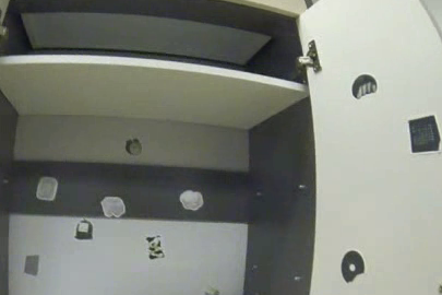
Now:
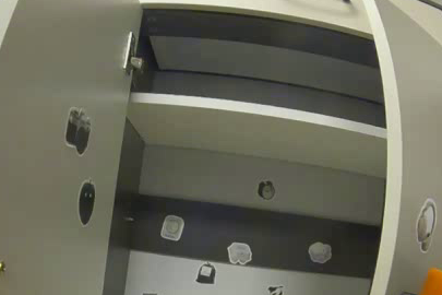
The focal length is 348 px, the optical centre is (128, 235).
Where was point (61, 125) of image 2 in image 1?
out of view
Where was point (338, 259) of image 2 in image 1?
[210, 205]
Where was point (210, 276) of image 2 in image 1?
[87, 232]
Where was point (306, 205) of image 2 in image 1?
[172, 158]
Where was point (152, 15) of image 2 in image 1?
out of view
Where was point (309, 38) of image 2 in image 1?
[162, 4]
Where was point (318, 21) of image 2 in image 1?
out of view
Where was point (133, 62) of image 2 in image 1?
out of view
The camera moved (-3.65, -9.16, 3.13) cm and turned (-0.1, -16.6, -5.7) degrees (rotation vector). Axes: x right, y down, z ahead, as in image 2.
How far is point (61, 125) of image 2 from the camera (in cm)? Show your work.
Same point in image 1: out of view, so can't triangulate
Estimated depth ≈ 22.5 cm
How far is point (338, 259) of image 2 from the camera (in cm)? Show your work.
Same point in image 1: (210, 205)
Lens distortion: too large to triangulate
Estimated depth ≈ 57.2 cm
